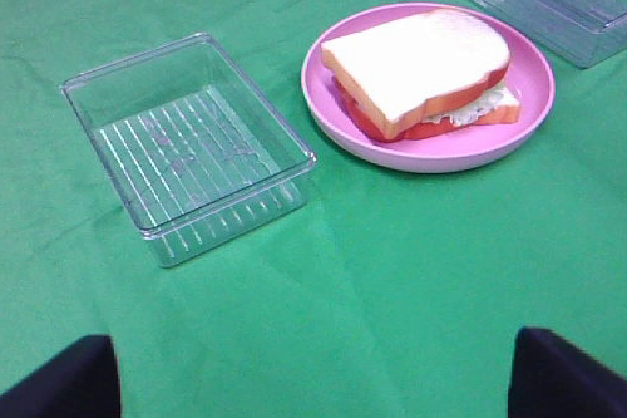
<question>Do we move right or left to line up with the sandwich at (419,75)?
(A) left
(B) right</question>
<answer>(B)</answer>
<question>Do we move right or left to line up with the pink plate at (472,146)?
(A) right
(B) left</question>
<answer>(A)</answer>
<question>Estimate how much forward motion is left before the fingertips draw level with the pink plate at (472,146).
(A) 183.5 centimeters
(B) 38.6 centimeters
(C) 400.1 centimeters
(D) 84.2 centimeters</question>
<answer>(B)</answer>
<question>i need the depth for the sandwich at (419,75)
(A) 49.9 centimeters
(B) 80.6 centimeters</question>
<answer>(A)</answer>
